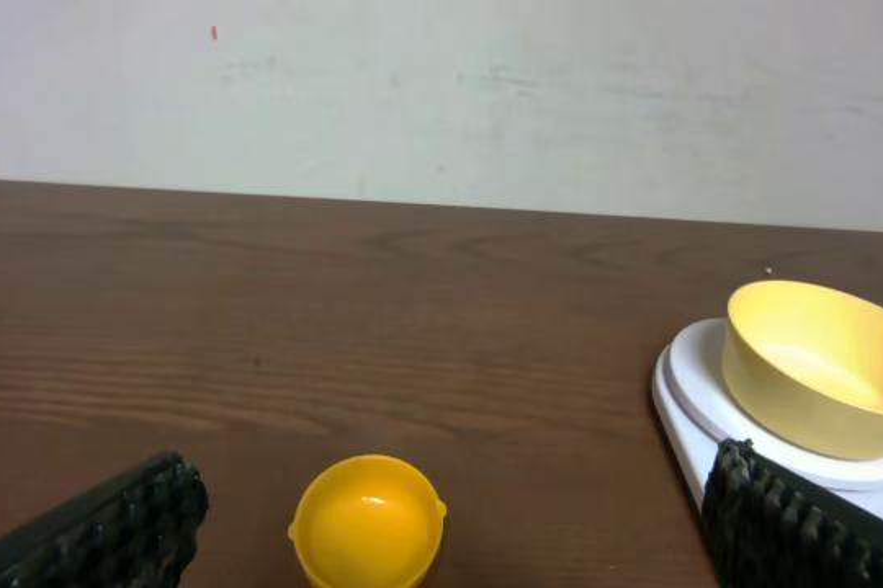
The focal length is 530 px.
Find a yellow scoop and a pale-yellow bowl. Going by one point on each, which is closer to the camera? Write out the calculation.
Yellow scoop: pixel (367, 521), depth ≈ 25.4 cm
Pale-yellow bowl: pixel (846, 368), depth ≈ 33.0 cm
Comparison: 25.4 < 33.0
Closer: yellow scoop
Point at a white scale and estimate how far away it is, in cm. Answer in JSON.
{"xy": [685, 392], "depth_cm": 31.7}
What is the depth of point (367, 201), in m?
0.608
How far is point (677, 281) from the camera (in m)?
0.501
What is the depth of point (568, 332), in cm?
41.9
